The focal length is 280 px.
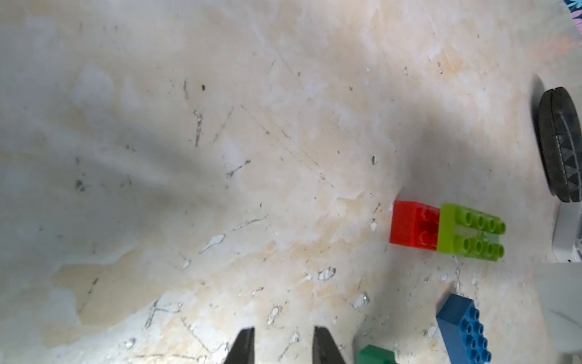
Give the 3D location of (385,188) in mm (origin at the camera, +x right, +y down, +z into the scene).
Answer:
(73, 5, 220)

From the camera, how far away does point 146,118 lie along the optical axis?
130 mm

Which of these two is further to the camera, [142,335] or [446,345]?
[446,345]

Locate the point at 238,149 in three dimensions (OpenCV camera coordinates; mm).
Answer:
(-29, -17, 155)

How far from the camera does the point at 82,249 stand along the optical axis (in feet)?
0.382

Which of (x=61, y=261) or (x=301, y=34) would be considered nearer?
(x=61, y=261)

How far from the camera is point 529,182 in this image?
38.8cm

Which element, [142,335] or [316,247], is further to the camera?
[316,247]

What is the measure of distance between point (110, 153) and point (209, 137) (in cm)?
4.5

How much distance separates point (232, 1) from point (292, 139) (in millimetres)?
78

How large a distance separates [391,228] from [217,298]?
0.465 ft

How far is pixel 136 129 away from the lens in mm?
128

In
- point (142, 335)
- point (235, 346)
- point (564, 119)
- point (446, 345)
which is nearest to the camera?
point (235, 346)

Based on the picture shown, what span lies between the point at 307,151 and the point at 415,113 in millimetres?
122

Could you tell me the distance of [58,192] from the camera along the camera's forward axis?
0.369 ft

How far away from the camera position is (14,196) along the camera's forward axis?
4.15 inches

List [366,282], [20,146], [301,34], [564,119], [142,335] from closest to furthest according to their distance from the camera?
[20,146] < [142,335] < [301,34] < [366,282] < [564,119]

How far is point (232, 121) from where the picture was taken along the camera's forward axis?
153 millimetres

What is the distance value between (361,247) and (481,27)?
0.937 ft

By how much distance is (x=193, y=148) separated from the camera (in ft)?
0.465

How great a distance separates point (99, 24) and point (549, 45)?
61.0 centimetres

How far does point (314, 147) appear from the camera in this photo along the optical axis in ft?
0.601

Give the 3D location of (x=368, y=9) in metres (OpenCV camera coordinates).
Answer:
(0.058, -0.122, 0.214)
